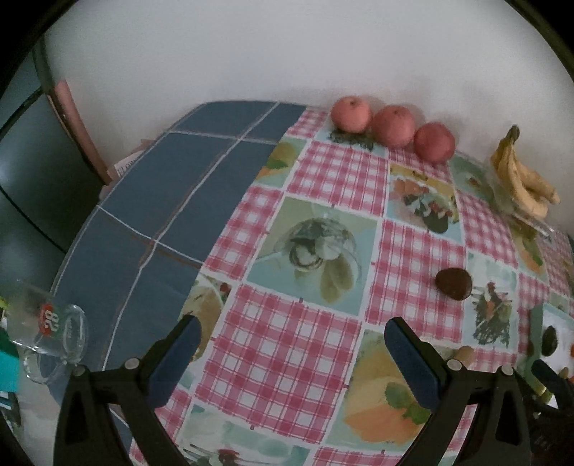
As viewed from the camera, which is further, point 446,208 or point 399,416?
point 446,208

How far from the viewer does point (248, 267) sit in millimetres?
224

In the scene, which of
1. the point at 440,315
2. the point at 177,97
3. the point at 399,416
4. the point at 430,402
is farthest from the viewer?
the point at 177,97

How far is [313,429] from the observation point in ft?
0.480

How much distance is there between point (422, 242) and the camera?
0.756ft

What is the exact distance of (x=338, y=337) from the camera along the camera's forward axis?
188 mm

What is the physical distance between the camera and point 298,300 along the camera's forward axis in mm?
206

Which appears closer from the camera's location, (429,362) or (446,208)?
(429,362)

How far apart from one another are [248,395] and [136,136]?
94.4 centimetres

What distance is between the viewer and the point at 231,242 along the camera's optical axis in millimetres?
238

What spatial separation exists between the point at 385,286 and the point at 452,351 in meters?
0.111

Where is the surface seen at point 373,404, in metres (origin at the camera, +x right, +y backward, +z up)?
(0.075, -0.155, -0.138)

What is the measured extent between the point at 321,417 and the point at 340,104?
0.429 meters

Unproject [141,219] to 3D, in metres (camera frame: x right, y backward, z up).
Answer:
(-0.214, -0.261, 0.046)

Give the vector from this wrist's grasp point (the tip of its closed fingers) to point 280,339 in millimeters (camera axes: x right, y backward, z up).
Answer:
(-9, -58, -45)

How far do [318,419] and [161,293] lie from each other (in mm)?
203

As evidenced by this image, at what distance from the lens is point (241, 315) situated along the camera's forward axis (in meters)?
0.200

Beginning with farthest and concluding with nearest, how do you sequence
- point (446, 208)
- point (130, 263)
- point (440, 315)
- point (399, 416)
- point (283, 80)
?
point (283, 80), point (446, 208), point (130, 263), point (440, 315), point (399, 416)

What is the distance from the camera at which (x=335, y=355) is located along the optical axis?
0.592 feet

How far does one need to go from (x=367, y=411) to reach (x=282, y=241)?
193 millimetres

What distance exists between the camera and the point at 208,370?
0.174 metres

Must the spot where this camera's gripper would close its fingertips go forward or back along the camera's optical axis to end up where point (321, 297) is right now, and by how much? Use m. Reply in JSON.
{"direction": "forward", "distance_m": 0.076}

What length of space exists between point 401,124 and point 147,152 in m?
0.477

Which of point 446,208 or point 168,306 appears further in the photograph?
point 446,208

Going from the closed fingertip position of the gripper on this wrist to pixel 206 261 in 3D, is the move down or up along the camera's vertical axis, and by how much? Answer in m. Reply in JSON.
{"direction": "up", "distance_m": 0.025}

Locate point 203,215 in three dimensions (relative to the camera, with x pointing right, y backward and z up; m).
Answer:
(-0.109, -0.259, 0.046)

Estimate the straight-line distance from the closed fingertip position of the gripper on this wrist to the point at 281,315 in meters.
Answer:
0.074
